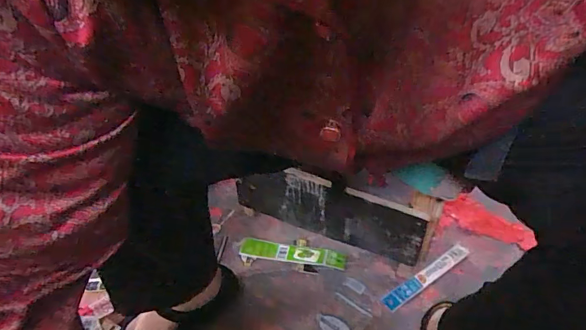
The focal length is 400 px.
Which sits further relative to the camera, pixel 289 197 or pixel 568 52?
pixel 289 197

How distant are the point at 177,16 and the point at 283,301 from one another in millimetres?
522

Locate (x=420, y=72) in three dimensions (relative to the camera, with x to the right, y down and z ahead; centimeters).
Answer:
(6.1, -4.4, 19.1)

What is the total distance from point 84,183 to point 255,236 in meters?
0.486

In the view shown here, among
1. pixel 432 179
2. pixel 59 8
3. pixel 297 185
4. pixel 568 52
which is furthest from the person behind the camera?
pixel 297 185

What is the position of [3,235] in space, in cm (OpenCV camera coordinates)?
(-15.8, 3.8, 21.8)

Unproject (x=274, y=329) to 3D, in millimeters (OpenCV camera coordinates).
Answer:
(-27, 236, 574)

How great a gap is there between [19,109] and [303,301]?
504 millimetres

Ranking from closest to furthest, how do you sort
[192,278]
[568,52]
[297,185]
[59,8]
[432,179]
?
[59,8]
[568,52]
[432,179]
[192,278]
[297,185]

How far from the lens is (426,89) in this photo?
7.73 inches

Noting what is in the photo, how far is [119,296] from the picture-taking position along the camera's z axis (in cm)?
44.8

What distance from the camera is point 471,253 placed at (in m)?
0.664

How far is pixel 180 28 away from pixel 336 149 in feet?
0.368

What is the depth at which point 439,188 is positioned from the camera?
0.460m

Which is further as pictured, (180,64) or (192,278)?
(192,278)

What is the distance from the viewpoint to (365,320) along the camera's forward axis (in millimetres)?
583

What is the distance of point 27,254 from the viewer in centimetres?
22.8

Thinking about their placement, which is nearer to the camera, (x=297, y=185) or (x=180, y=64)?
(x=180, y=64)

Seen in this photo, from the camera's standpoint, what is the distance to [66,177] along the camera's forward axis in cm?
21.8

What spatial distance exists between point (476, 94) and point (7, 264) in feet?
0.880

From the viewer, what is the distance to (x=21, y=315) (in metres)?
0.247

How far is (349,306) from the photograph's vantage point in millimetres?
599

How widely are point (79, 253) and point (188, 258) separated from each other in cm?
24.9
